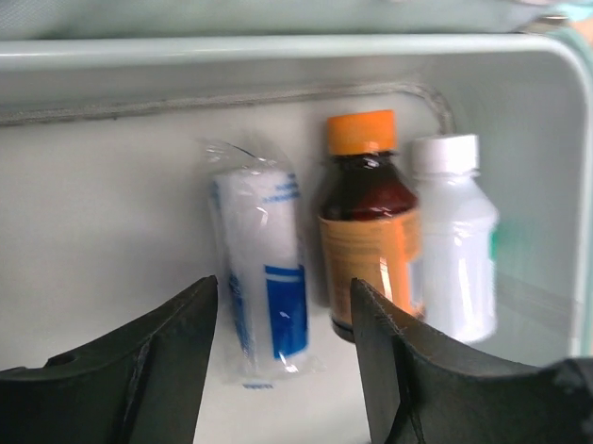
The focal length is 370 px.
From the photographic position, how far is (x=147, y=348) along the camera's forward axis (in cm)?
8.0

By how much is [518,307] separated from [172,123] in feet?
0.60

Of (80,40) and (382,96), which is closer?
(80,40)

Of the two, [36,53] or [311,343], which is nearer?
[36,53]

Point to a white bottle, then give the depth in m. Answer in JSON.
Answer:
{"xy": [452, 251], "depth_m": 0.165}

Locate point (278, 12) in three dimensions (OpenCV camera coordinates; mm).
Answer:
(-4, -46, 80)

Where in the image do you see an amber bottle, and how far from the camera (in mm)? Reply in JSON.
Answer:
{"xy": [368, 241], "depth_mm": 142}

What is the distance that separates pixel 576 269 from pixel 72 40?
0.19 m

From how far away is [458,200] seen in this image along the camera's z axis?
0.16 meters

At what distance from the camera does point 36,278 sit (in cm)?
13.9

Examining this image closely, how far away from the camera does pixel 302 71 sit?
11.6 cm

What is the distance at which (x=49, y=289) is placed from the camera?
14.1 cm

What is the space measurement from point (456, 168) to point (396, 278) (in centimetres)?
5.8

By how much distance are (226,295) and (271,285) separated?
3.5 cm

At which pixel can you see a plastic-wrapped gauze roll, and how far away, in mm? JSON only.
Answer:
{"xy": [264, 270], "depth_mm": 142}

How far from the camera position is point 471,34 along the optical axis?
0.11 meters

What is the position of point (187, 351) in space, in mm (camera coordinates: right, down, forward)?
(-32, 38, 107)

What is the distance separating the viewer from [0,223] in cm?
13.1

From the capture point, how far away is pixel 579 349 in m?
0.16

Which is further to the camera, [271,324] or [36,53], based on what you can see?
[271,324]
